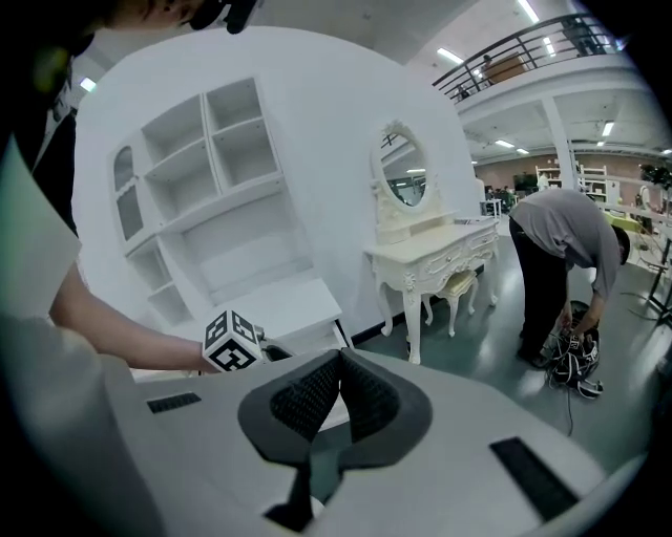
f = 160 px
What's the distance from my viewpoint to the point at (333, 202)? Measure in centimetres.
97.0 centimetres.
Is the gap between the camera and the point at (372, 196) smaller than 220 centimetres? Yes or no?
Yes.
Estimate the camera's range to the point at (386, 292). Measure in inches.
48.6 inches.
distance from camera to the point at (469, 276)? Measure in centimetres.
99.1 centimetres.
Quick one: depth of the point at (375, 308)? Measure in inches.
49.8 inches.
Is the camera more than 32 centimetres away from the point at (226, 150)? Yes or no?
Yes.
